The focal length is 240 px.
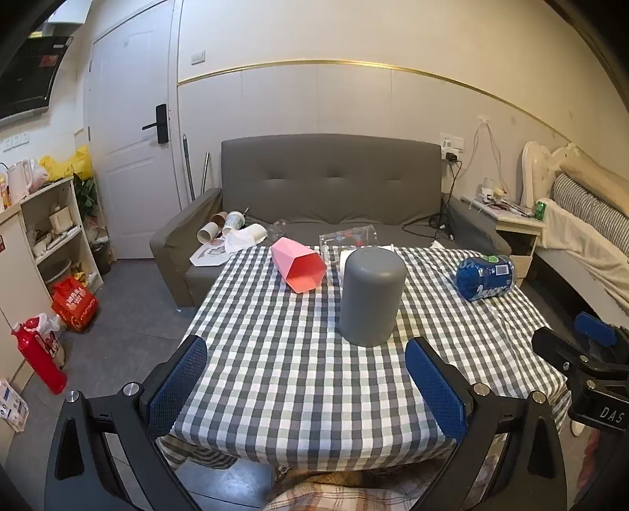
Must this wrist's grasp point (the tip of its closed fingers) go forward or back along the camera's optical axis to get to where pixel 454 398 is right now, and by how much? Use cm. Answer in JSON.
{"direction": "back", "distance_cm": 6.8}

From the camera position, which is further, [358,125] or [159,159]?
[159,159]

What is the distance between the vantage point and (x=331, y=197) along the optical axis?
115.4 cm

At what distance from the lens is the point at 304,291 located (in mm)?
374

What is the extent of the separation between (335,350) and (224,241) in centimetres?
85.9

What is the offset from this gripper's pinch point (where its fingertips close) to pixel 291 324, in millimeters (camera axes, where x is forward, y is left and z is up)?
(182, 17, -37)

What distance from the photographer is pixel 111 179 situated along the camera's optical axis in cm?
125.1

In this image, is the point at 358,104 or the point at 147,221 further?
the point at 147,221

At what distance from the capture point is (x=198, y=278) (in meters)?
0.86

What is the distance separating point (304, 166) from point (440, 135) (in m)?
0.81

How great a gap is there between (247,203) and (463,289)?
1.09m

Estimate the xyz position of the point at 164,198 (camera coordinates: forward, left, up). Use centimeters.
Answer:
(133.4, 91.3, 46.1)

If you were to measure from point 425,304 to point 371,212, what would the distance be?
0.91 metres

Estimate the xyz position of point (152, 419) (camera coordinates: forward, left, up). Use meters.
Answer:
(0.056, 0.050, -0.049)

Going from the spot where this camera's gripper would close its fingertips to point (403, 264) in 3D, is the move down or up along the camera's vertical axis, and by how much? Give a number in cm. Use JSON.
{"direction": "up", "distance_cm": 4.0}

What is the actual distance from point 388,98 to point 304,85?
0.45 metres

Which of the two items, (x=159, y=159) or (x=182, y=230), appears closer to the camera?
(x=182, y=230)

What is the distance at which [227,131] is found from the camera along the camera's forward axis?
1124mm

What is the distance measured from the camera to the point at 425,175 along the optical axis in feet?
3.52

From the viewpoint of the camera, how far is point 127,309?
1.10 m

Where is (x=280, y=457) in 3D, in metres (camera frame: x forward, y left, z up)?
(0.172, 0.023, -0.172)

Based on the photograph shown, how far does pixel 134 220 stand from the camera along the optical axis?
1.42 meters

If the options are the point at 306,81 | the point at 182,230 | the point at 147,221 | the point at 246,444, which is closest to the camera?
the point at 246,444

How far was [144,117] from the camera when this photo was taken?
104.5 centimetres

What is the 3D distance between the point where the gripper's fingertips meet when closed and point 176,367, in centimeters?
7.2

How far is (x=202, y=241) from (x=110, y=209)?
115.4 cm

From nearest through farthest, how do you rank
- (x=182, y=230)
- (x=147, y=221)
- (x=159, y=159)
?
1. (x=182, y=230)
2. (x=159, y=159)
3. (x=147, y=221)
